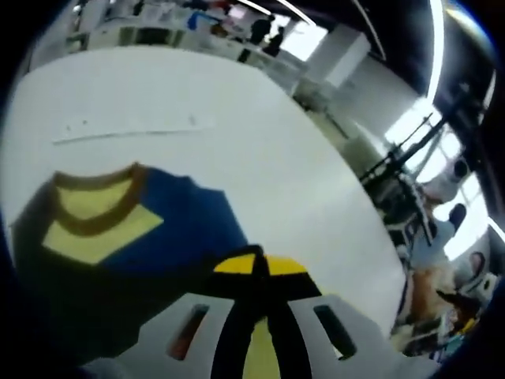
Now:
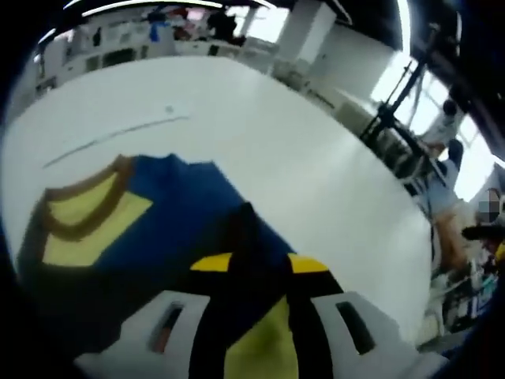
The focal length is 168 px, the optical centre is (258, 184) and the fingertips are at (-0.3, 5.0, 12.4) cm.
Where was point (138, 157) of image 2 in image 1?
[154, 170]
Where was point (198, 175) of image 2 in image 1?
[207, 203]
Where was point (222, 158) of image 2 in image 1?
[230, 184]
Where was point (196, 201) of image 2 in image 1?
[202, 228]
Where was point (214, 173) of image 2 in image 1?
[222, 203]
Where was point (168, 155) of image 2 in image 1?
[184, 176]
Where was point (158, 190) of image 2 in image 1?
[169, 209]
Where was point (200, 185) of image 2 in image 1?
[207, 213]
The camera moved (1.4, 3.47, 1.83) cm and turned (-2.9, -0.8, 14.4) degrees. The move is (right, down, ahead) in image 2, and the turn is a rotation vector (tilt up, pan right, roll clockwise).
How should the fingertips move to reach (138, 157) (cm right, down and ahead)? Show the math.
In image 1: (154, 170)
Lens distortion: too large to triangulate
Estimated depth: about 15.1 cm
Right of the camera: about -13.5 cm
Down from the camera: about -3.0 cm
From the fingertips = (right, down, depth) - fingertips = (-13.5, -3.0, 15.1) - (-0.3, 5.0, 12.4) = (-13.2, -8.0, 2.7) cm
Is that point where the fingertips would close? no
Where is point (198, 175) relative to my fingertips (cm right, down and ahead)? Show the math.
In image 1: (207, 203)
Lens distortion: small
With the camera's turn undone = (207, 203) rotated by (2.9, 0.8, -14.4) degrees = (215, 206)
Disparity in y = 206 - 175 = 31 px
Pixels from centre = 206 - 184 = 22 px
Depth = (focal length * move down - pixels from centre * move ahead) / disparity = (168 * 3.47 - 22 * 1.83) / 31 = (582.96 - 40.26) / 31 = 542.7 / 31 = 17.5 cm
Right of the camera: about -6.6 cm
Down from the camera: about -1.0 cm
From the fingertips = (right, down, depth) - fingertips = (-6.6, -1.0, 17.5) - (-0.3, 5.0, 12.4) = (-6.3, -6.0, 5.1) cm
Is that point where the fingertips would close? no
